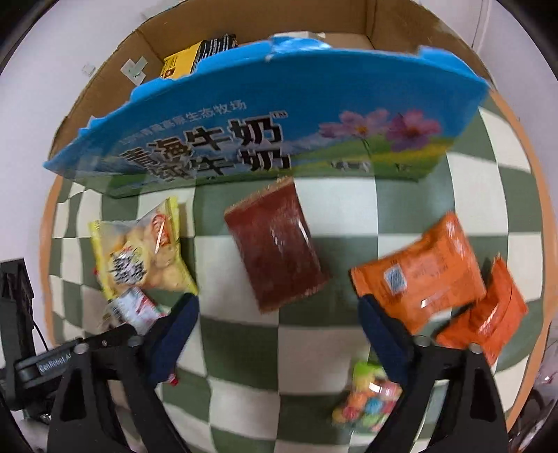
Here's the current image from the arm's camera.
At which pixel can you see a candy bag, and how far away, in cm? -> (366, 400), 13.0 centimetres
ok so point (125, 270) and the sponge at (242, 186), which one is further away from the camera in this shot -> No sponge in view, so I can't say.
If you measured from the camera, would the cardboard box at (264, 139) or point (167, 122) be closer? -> point (167, 122)
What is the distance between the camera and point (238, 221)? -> 17.0 centimetres
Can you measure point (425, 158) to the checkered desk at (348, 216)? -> 7.6 centimetres
